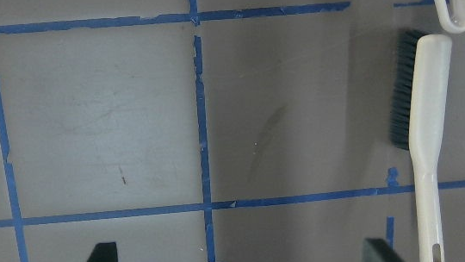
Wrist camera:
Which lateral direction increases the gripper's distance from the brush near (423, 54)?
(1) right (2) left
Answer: (2)
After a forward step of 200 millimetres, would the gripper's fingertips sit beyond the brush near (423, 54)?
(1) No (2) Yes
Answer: (1)
